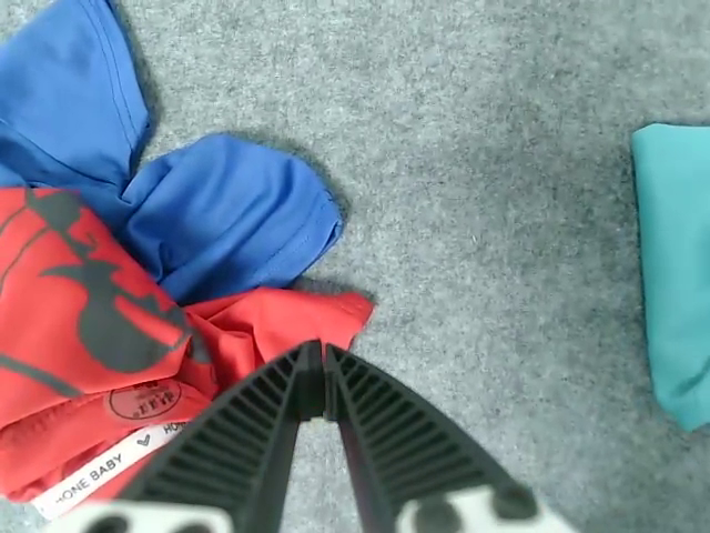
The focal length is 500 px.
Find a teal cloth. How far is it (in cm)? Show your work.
Pixel: (671, 154)
Endpoints: (671, 126), (671, 413)
Size in pixels = 413 − 126 = 287 px
Physical size ≈ 14.2 cm
Depth = focal length × physical size ÷ size in pixels = 500 × 14.2 ÷ 287 = 24.7 cm
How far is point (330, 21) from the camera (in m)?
0.27
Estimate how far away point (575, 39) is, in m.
0.26
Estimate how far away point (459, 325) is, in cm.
26.2
